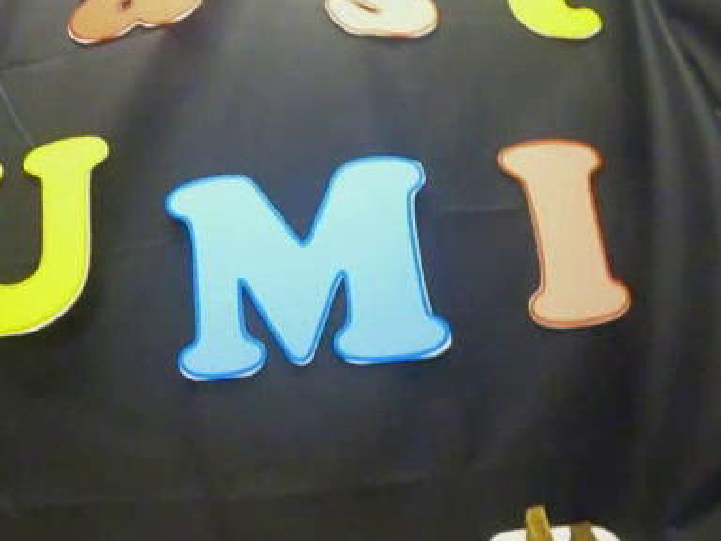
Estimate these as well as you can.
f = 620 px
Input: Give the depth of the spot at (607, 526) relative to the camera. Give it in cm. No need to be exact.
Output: Around 77 cm
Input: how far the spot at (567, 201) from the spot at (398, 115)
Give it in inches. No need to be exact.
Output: Around 11 in
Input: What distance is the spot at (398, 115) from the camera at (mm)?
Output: Around 888 mm
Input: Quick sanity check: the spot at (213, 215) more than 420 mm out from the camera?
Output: Yes
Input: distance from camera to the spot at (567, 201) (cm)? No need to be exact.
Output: Around 87 cm
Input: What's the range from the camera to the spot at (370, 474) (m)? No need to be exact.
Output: Around 0.75 m
